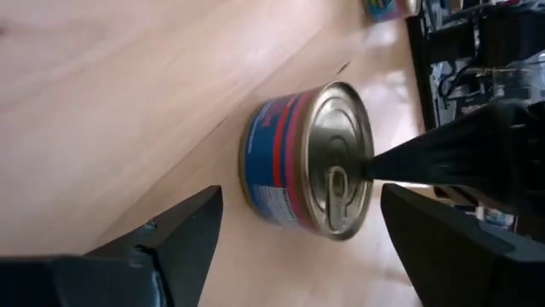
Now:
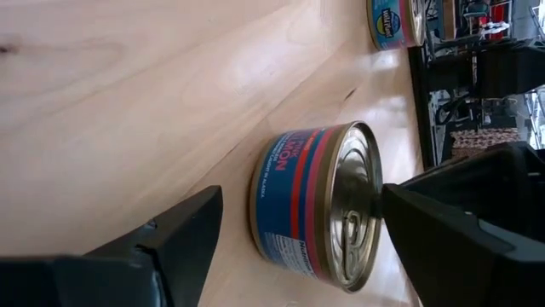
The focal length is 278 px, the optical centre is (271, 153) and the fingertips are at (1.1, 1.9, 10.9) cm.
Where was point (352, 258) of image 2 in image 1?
[337, 211]
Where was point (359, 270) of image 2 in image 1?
[348, 224]
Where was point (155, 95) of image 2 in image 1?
[141, 72]
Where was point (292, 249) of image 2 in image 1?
[277, 199]
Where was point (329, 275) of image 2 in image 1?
[313, 225]
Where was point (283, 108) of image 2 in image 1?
[271, 83]
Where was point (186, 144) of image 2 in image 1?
[174, 120]
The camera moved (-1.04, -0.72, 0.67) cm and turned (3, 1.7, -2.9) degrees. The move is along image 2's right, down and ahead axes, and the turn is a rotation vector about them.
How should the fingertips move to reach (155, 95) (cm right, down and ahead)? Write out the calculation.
Match in image 1: (141, 72)
Lens distortion: small
Without the rotation = (141, 72) rotated by (-3, -1.7, 2.9) degrees = (137, 80)
Parallax in x = 137 - 155 = -18 px
Pixels from centre = 137 - 271 = -134 px
Depth = (focal length × move right - pixels from centre × move ahead) / parallax = (278 × (-1.04) - (-134) × 0.67) / (-18) = (-289.12 - (-89.78)) / (-18) = -199.34 / (-18) = 11.1 cm
Right of the camera = (x - centre x) × depth / focal length = (155 - 271) × 11.1 / 278 = -4.6 cm
Down from the camera = (y - centre y) × depth / focal length = (95 - 153) × 11.1 / 278 = -2.3 cm
Offset = (right, down, depth) - fingertips = (-4.6, -2.3, 11.1) - (1.1, 1.9, 10.9) = (-5.7, -4.2, 0.2) cm
Between the fingers? no
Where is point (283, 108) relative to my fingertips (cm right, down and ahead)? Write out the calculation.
Match in image 1: (271, 83)
Lens distortion: small
Without the rotation = (271, 83) rotated by (-3, -1.7, 2.9) degrees = (266, 98)
Parallax in x = 266 - 283 = -17 px
Pixels from centre = 266 - 271 = -5 px
Depth = (focal length × move right - pixels from centre × move ahead) / parallax = (278 × (-1.04) - (-5) × 0.67) / (-17) = (-289.12 - (-3.35)) / (-17) = -285.77 / (-17) = 16.8 cm
Right of the camera = (x - centre x) × depth / focal length = (283 - 271) × 16.8 / 278 = 0.7 cm
Down from the camera = (y - centre y) × depth / focal length = (108 - 153) × 16.8 / 278 = -2.7 cm
Offset = (right, down, depth) - fingertips = (0.7, -2.7, 16.8) - (1.1, 1.9, 10.9) = (-0.4, -4.6, 5.9) cm
Between the fingers? no
